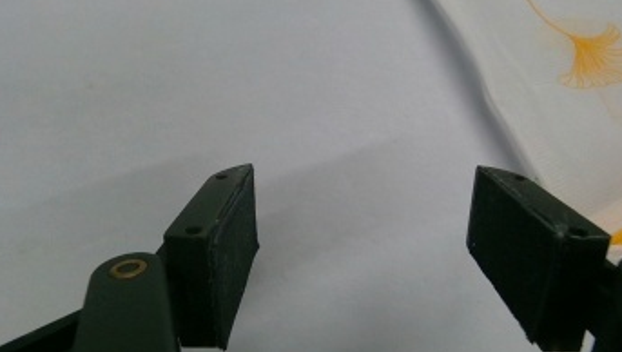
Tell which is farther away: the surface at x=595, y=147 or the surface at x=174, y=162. surface at x=595, y=147
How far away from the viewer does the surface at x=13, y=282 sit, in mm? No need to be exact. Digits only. 121
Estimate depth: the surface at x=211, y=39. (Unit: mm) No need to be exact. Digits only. 159
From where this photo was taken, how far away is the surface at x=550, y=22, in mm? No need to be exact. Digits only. 187
